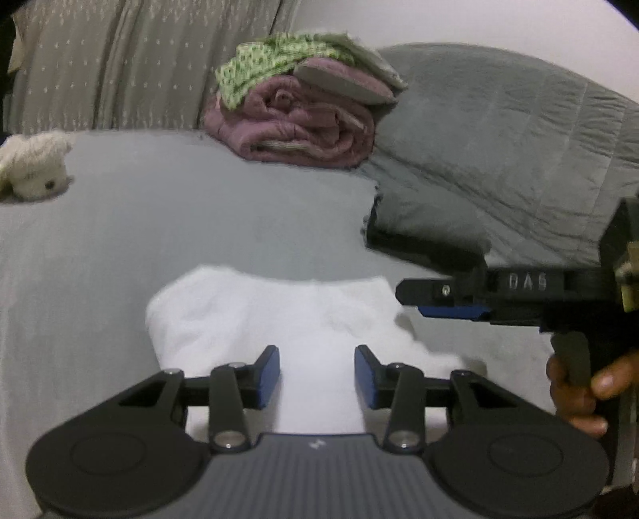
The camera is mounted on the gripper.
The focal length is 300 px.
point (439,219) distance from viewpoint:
0.43 m
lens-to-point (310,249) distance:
0.40 m
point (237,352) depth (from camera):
0.16 m
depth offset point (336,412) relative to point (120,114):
-1.36 m
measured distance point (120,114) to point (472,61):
2.09 m
